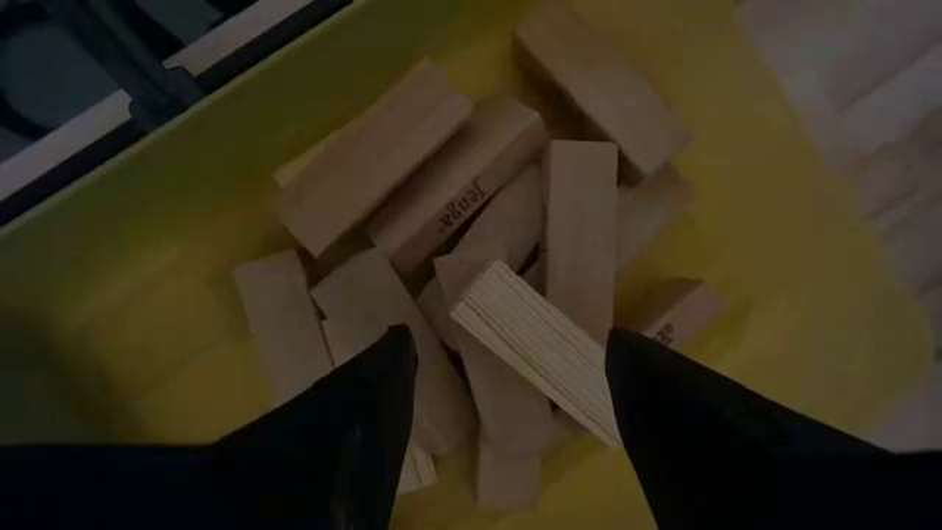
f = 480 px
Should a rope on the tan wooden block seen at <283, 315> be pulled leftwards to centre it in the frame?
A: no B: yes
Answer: A: no
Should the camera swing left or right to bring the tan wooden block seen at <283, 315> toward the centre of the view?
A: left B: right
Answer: A: left
